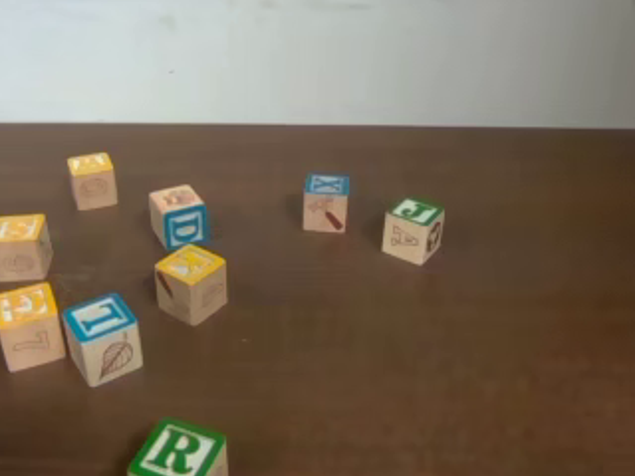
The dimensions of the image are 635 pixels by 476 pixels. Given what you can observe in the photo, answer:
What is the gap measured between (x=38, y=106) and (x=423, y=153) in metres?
0.366

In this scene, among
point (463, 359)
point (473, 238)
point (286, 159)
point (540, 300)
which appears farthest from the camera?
point (286, 159)

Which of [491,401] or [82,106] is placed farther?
[82,106]

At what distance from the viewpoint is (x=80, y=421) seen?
1.013ft

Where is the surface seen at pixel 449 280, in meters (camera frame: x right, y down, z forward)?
(0.084, 0.027, 0.421)

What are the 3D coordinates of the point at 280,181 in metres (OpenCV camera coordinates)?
(-0.031, -0.047, 0.524)

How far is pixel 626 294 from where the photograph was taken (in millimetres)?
416

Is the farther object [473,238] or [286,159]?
[286,159]

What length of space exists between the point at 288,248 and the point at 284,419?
14.8cm

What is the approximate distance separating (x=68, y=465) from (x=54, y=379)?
0.184 ft

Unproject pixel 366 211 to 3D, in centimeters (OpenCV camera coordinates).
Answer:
(3.6, -2.1, 49.0)

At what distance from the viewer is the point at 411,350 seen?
36.3 centimetres

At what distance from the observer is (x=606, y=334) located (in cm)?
38.4

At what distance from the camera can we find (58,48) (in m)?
0.566

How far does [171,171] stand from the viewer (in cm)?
53.0

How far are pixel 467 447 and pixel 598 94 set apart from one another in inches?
17.39

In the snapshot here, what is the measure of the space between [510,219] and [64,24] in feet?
1.364

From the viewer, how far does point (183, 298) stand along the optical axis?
361mm

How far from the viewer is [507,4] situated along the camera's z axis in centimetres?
57.1

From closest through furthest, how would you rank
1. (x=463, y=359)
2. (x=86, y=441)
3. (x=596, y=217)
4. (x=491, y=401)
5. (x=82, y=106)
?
(x=86, y=441), (x=491, y=401), (x=463, y=359), (x=596, y=217), (x=82, y=106)

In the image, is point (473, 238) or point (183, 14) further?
point (183, 14)

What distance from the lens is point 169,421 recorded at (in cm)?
27.4

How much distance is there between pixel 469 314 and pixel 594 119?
34.7cm
